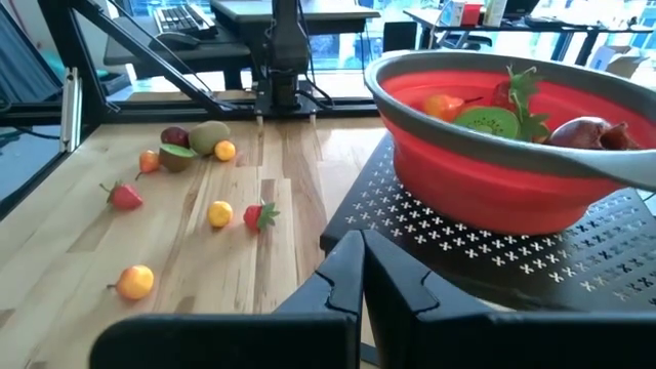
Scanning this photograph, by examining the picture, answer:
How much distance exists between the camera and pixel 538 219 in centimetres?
19.6

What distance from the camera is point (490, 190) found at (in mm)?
180

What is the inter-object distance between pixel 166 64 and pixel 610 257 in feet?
2.269

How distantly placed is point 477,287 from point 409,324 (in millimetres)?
148

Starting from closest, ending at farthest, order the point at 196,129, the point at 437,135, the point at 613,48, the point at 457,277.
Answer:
the point at 437,135 < the point at 457,277 < the point at 196,129 < the point at 613,48

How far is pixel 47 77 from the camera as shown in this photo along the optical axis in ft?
9.151

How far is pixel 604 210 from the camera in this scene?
24.6cm

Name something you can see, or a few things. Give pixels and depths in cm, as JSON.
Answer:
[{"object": "bowl", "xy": [482, 174], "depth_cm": 17.3}]

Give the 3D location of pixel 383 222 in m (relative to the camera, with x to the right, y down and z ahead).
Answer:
(0.034, 0.026, 0.228)

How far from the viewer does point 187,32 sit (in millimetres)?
943

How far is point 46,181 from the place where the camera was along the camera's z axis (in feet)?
1.570

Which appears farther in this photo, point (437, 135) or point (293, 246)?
point (293, 246)

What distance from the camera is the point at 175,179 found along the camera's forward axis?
49.7cm

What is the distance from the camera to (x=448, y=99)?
11.12 inches

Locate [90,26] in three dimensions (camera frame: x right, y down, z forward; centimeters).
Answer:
(-42.7, -27.7, 57.4)

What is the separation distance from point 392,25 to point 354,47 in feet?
1.538

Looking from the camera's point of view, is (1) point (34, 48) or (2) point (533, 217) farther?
(1) point (34, 48)

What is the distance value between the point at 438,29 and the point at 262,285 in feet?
7.571
